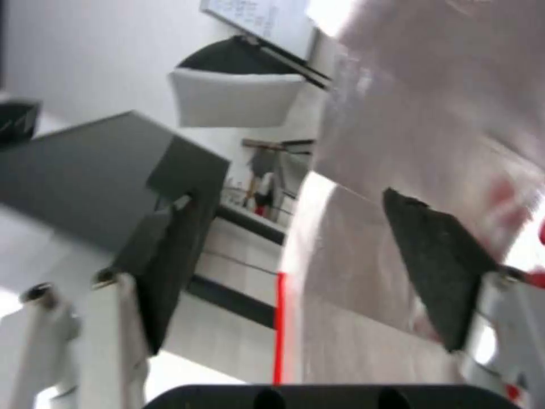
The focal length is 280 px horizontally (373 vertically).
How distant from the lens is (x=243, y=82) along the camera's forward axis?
1.428 meters

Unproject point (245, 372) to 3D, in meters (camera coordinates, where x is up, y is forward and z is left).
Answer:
(-0.402, 0.877, 0.089)

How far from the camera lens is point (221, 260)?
1302 mm

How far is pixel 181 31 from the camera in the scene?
2336 millimetres

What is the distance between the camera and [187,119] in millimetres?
1555

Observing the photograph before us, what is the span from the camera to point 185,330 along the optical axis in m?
0.903

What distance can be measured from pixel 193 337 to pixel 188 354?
5.4 cm

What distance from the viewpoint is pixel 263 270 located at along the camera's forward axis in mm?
1366

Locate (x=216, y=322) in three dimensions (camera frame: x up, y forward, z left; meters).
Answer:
(-0.312, 0.974, 0.202)

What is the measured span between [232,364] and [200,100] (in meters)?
1.005

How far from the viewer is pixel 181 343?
0.866 m

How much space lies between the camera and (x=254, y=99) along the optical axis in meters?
1.567

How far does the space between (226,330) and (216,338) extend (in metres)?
0.050

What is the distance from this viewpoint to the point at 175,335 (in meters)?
0.872

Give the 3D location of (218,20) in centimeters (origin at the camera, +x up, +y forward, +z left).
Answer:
(116.2, 233.4, 46.7)
